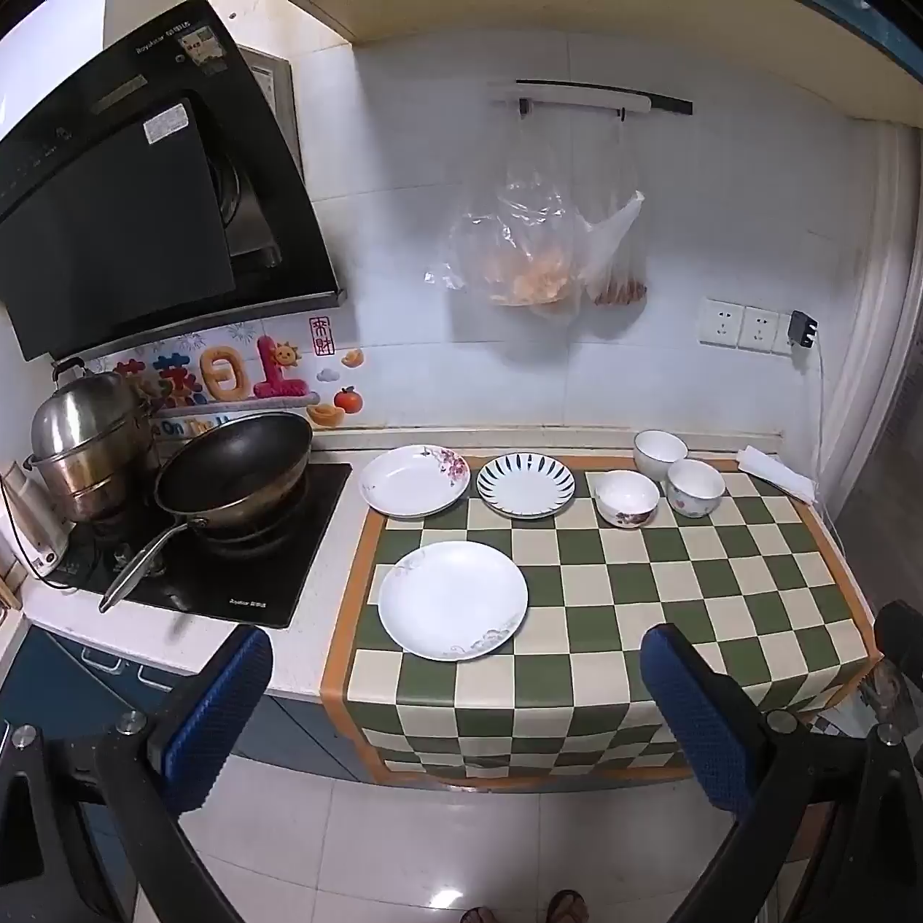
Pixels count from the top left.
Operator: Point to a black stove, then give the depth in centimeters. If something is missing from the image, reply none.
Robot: <278, 577>, 68.8 cm
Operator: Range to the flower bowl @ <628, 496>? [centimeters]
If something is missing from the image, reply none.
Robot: 74.4
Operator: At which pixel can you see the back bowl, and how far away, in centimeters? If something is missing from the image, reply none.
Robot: <660, 453>, 80.9 cm
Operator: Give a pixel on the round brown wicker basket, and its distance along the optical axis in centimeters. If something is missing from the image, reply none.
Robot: none
